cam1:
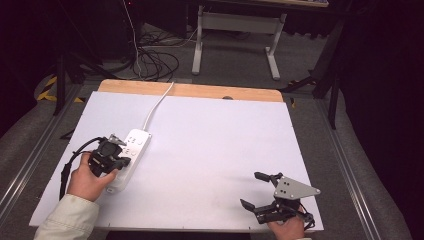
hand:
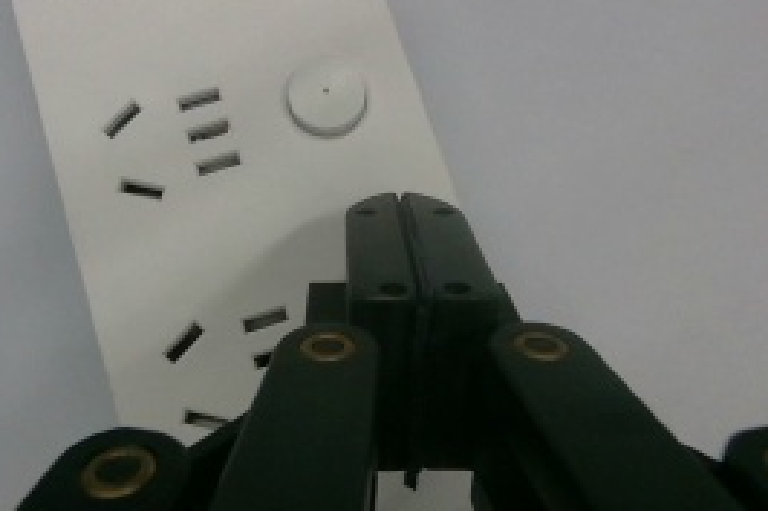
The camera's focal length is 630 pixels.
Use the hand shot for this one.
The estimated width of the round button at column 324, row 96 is 0.014 m.
